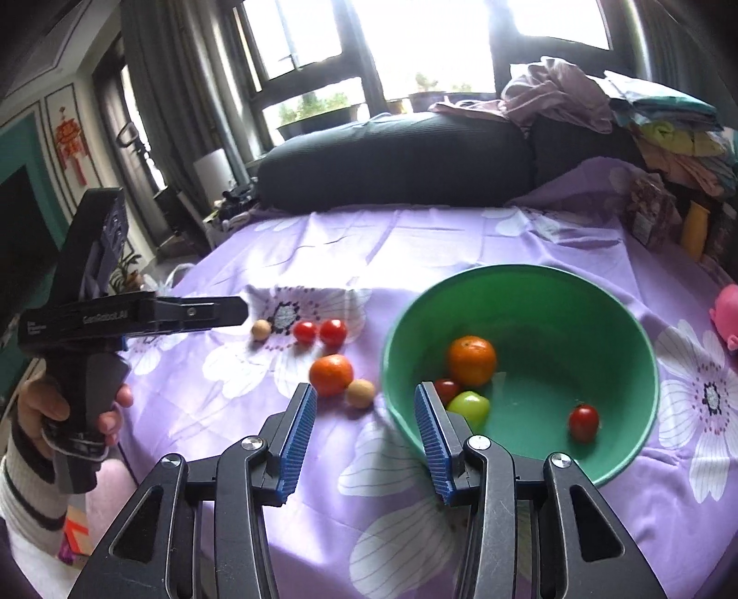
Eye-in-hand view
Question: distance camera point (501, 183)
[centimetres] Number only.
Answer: 51.3

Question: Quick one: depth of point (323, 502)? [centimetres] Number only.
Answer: 16.9

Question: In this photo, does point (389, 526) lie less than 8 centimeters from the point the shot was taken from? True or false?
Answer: false

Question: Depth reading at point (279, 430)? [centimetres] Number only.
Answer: 8.6

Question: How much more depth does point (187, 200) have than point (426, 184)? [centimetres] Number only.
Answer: 65.5

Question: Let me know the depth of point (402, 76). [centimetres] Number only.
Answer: 96.9

